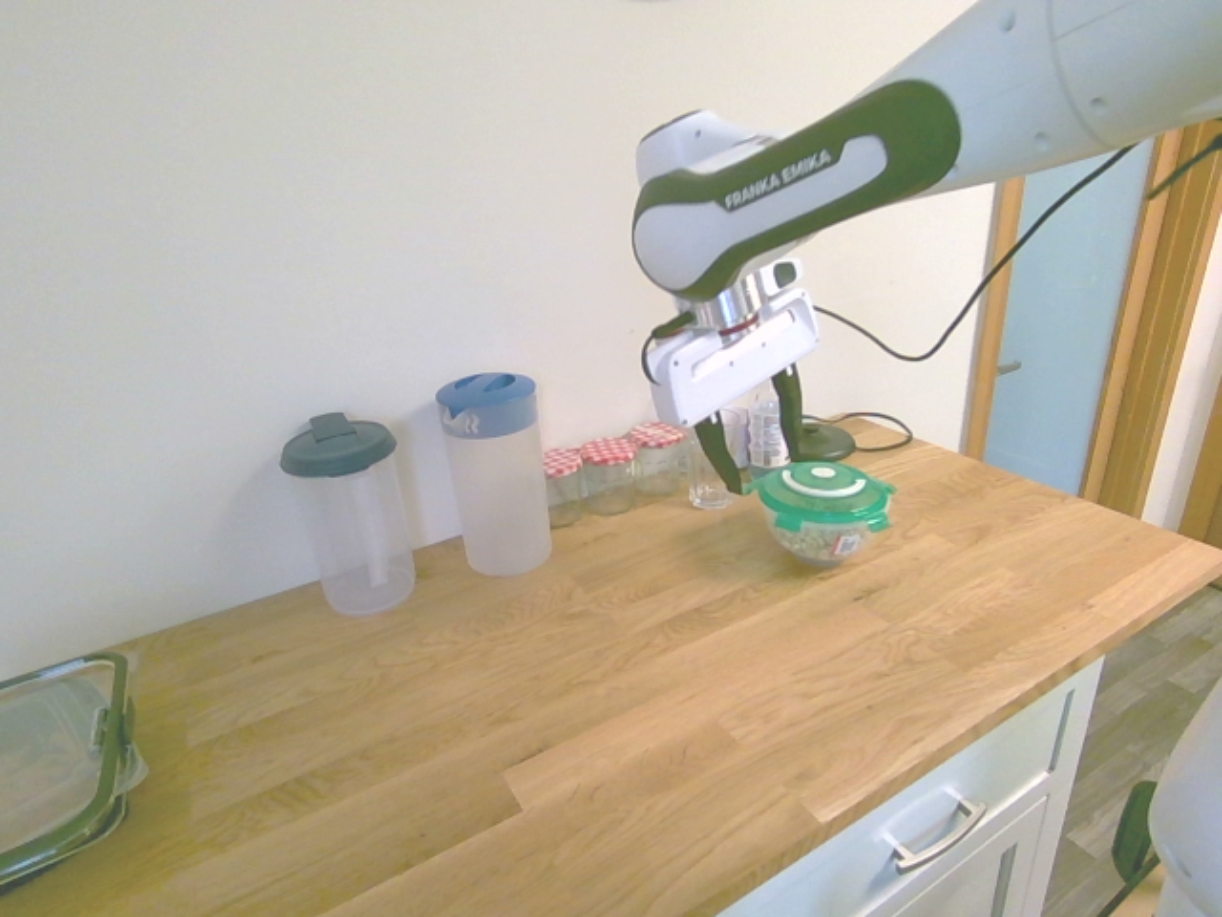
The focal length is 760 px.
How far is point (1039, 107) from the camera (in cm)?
40.0
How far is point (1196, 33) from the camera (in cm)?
33.6
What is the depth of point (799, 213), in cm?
49.0
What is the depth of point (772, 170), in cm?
48.6
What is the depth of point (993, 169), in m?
0.44
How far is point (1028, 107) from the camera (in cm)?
40.3
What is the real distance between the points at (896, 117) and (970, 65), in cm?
4.3
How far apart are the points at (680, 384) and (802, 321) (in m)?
0.16
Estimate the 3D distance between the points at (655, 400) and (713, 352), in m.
0.07
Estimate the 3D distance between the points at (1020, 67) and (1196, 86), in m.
0.08
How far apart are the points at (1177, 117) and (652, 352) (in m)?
0.42
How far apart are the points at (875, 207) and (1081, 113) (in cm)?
11.2
